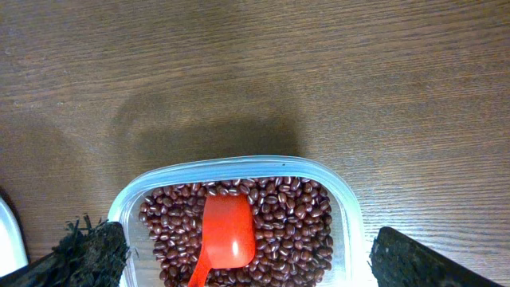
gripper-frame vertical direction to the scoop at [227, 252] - down
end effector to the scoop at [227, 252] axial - 0.05 metres
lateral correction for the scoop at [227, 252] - left
